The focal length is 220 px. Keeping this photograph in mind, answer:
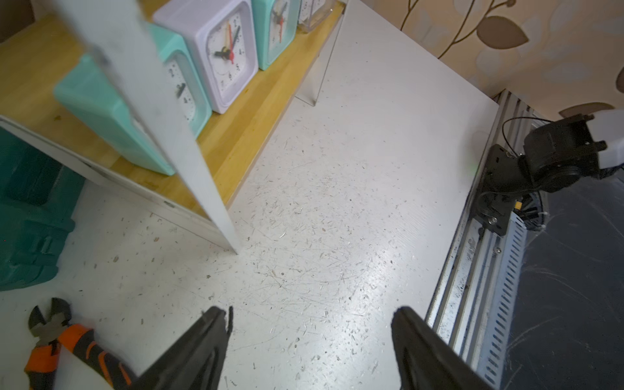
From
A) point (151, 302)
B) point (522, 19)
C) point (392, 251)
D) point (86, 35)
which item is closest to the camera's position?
point (86, 35)

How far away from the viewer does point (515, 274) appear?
0.379m

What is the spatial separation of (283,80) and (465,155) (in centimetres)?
43.3

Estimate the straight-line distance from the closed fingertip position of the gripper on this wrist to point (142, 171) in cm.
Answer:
14.5

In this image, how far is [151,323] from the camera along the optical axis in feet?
0.817

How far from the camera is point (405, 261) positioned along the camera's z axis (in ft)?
1.133

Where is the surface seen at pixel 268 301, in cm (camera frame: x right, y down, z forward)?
(-5.5, 13.0, 28.3)

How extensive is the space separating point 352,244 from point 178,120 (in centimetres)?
30.5

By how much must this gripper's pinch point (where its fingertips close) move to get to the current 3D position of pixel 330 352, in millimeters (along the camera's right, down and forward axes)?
(25, 138, 183)

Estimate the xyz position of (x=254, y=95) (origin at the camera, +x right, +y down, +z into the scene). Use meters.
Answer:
(-0.050, -0.081, 0.191)

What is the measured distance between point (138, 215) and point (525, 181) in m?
0.609

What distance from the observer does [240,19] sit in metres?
0.152

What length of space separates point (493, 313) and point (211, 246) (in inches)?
17.28

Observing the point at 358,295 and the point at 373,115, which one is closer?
the point at 358,295

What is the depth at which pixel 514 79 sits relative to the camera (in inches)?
22.20

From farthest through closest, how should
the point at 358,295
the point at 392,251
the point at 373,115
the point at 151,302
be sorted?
the point at 373,115, the point at 392,251, the point at 358,295, the point at 151,302

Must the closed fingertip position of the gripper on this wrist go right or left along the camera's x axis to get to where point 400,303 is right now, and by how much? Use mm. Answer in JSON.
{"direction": "right", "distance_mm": 132}

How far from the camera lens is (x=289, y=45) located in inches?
8.74

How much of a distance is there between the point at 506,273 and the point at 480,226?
3.19 inches

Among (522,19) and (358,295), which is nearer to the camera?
(358,295)

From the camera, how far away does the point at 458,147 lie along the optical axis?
46.1cm

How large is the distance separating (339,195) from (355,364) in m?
0.219

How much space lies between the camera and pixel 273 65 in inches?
8.19

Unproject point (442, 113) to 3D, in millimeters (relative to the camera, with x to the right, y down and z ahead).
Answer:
(294, -171, 487)

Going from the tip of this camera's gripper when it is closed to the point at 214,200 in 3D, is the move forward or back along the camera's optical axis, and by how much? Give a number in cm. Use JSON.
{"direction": "forward", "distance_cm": 2.4}

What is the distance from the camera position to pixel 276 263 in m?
0.301

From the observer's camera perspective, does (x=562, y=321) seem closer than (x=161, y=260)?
No
